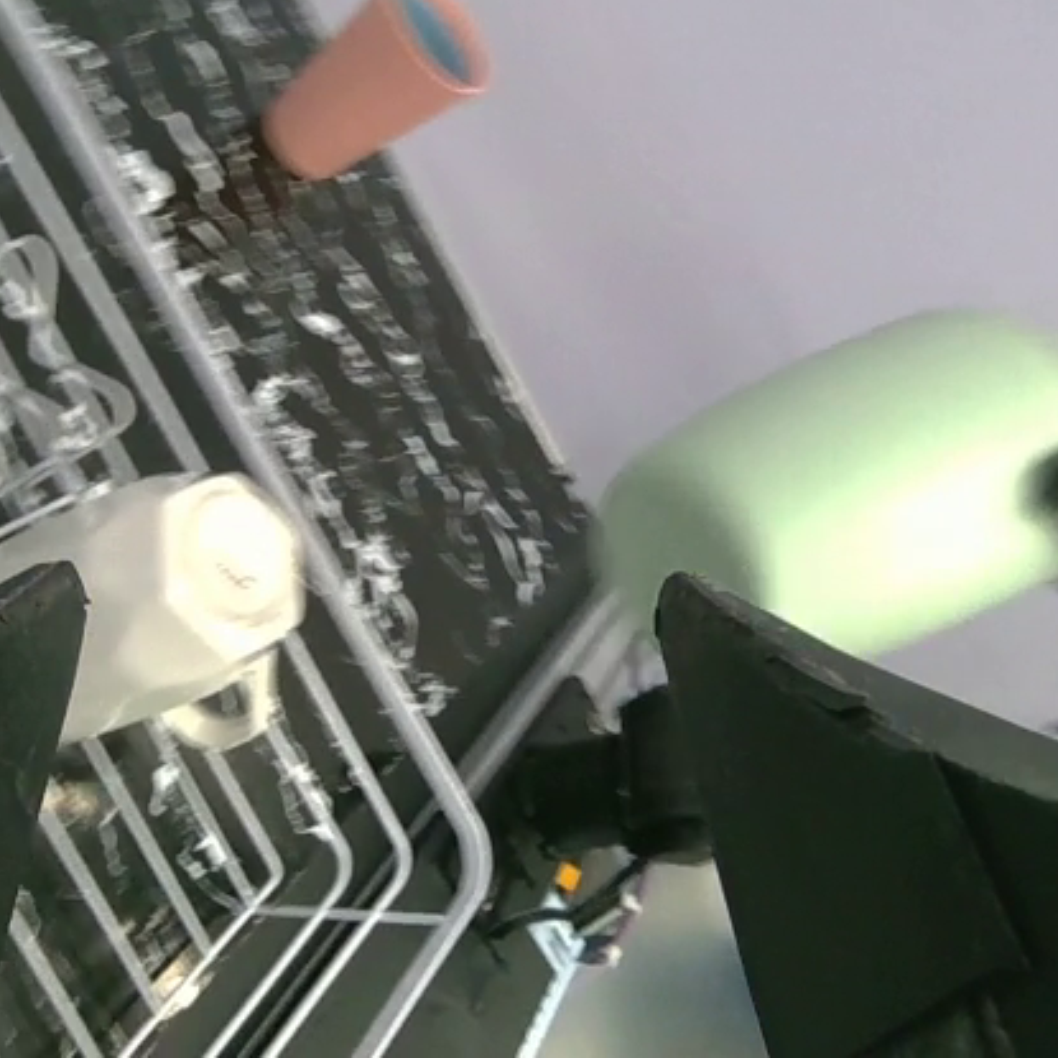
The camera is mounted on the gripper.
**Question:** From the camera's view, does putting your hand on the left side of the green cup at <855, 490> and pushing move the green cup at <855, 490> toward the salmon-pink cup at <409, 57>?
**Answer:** no

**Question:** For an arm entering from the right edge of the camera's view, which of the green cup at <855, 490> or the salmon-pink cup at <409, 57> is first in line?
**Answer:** the green cup

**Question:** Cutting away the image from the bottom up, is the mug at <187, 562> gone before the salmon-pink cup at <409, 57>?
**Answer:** yes

